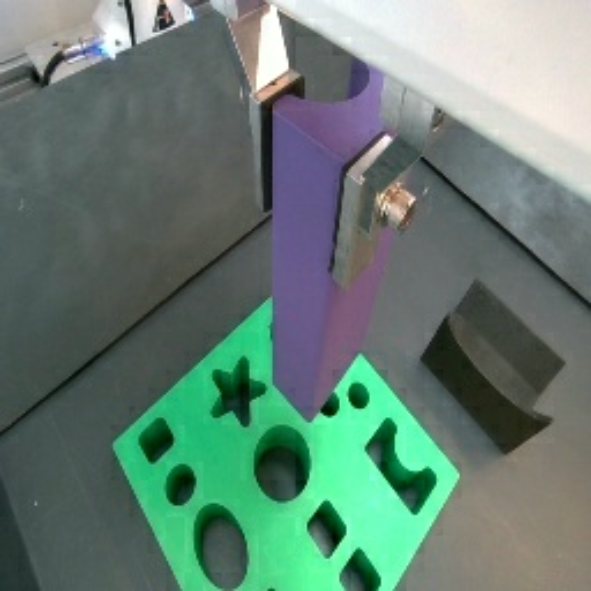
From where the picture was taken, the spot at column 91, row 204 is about 402 mm away.
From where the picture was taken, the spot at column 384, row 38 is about 77 mm away.
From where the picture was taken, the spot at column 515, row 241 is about 536 mm away.
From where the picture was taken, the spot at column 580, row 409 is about 425 mm away.
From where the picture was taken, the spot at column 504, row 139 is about 69 mm away.
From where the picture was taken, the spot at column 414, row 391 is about 421 mm away.
